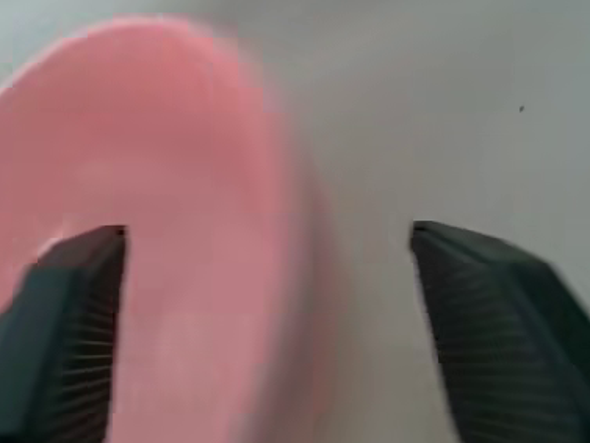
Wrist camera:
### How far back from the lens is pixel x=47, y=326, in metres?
Roughly 0.065m

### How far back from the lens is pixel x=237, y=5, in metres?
Roughly 0.201m

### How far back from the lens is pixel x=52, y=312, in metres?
Roughly 0.067m

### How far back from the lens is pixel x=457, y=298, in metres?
Roughly 0.091m

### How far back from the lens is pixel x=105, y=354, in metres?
Roughly 0.080m

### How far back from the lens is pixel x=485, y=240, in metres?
Roughly 0.094m

